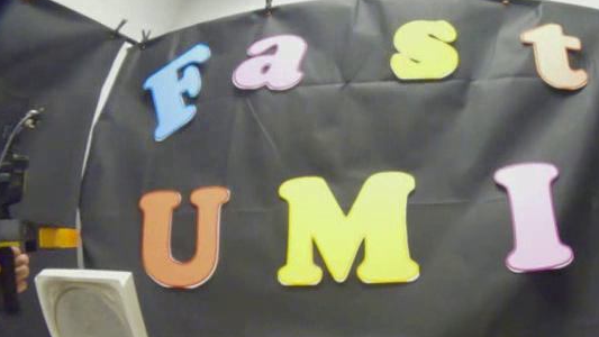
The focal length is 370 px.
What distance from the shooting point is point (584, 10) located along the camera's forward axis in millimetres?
936

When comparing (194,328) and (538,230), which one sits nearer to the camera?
(538,230)

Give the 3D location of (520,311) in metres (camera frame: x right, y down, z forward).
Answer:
(0.494, 0.376, 0.650)

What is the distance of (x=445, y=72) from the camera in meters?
0.98

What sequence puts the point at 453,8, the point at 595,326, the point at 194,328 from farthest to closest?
the point at 453,8
the point at 194,328
the point at 595,326

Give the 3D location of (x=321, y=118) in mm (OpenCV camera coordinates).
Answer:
(56, -158, 1023)

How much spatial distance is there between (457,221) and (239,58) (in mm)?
930

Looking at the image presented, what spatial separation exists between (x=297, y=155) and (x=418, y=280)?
1.627 feet

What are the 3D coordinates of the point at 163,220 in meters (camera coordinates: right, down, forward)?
(-0.416, 0.141, 1.003)

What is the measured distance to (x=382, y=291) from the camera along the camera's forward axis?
2.597 ft

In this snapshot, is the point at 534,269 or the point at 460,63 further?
the point at 460,63

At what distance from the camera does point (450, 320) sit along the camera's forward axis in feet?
2.31

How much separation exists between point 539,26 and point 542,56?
0.578ft

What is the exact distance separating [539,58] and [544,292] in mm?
814

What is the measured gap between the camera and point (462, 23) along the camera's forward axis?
1.05 metres

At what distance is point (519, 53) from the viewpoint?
936 mm

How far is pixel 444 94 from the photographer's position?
3.107ft

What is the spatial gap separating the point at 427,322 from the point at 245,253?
510mm

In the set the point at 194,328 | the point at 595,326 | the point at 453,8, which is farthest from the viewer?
the point at 453,8

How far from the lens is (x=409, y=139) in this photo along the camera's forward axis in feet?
3.06

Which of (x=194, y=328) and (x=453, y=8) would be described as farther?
(x=453, y=8)

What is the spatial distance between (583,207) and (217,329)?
104.1 cm

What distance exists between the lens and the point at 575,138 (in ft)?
2.46
